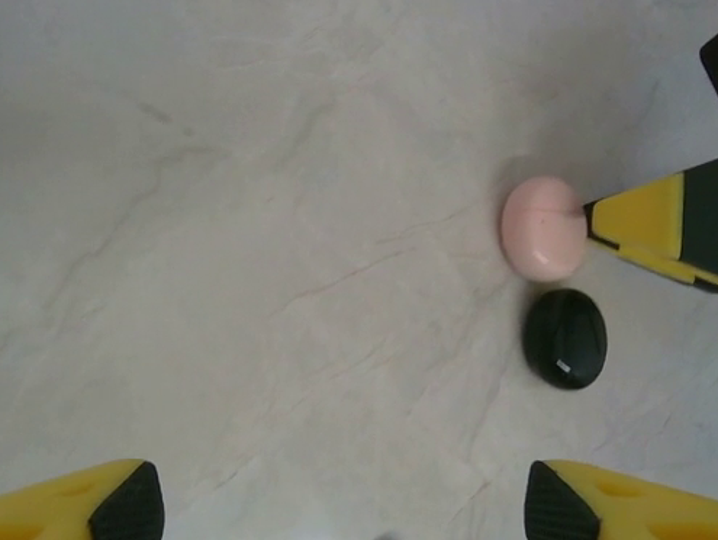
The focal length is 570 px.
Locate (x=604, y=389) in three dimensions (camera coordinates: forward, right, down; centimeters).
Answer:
(31.7, 13.5, 6.6)

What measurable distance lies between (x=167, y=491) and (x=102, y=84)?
120 mm

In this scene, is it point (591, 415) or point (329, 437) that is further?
point (591, 415)

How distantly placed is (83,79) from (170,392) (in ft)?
0.307

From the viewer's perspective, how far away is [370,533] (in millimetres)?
210

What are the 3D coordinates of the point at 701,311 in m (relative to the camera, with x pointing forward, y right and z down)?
(0.404, 0.240, 0.029)

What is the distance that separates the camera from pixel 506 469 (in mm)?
261

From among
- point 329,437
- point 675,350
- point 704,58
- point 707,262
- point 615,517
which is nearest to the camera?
point 615,517

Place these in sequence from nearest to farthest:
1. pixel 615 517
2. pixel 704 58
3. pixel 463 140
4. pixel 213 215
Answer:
pixel 615 517, pixel 213 215, pixel 463 140, pixel 704 58

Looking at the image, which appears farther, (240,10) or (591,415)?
(591,415)

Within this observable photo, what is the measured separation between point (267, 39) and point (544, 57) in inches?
6.76

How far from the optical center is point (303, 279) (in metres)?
0.200

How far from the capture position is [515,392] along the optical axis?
0.882 feet

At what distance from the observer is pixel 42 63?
152mm

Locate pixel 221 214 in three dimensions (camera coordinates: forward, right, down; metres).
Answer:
(0.182, -0.044, -0.018)

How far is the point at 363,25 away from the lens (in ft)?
0.742

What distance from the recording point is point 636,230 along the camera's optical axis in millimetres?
246

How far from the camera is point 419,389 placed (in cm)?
23.0

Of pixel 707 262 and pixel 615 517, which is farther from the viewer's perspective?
pixel 707 262

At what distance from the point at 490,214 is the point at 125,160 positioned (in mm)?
165

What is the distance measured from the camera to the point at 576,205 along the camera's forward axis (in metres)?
0.275

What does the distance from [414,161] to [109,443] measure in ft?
0.509

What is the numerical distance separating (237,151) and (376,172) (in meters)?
0.060
